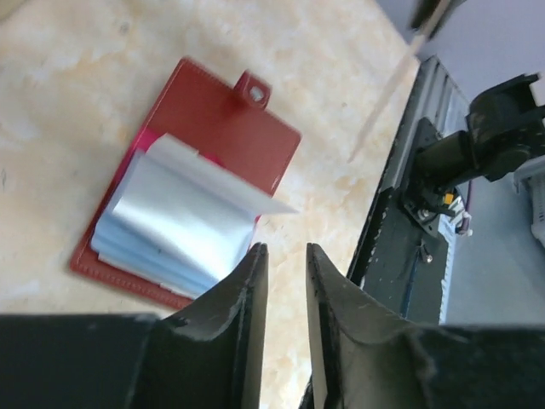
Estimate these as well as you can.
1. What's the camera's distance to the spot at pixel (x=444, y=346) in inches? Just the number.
1.4
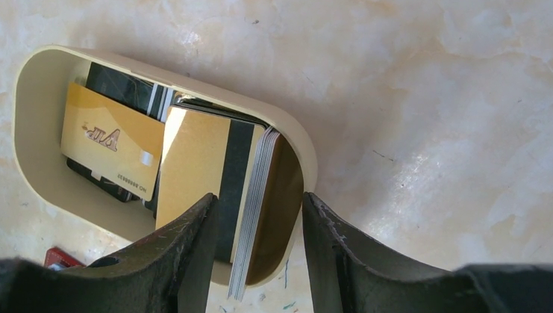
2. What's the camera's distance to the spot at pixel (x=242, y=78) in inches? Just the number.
7.6
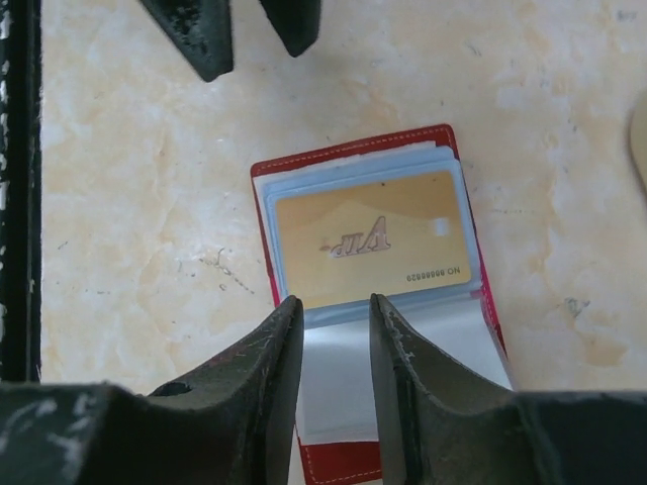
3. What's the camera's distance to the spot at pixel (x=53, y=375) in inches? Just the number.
8.7
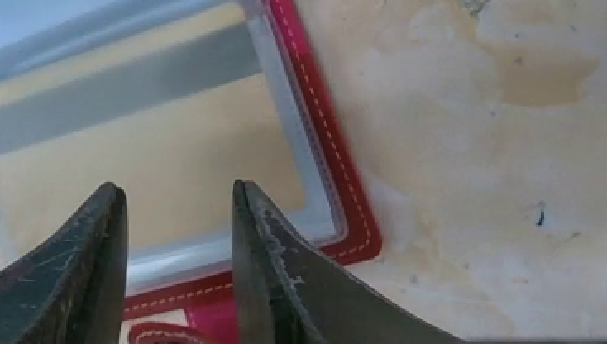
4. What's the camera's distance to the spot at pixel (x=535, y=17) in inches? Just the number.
6.6
